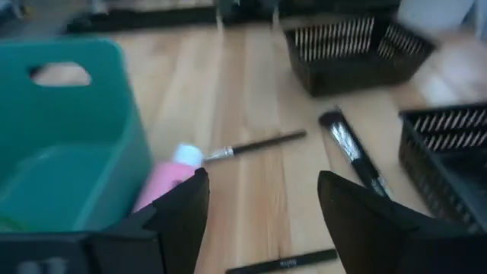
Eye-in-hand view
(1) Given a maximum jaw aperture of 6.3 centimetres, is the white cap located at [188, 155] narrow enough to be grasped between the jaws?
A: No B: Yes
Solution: B
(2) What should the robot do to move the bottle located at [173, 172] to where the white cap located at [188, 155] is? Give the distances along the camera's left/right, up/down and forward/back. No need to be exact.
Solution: right 1 centimetre, then up 1 centimetre, then forward 2 centimetres
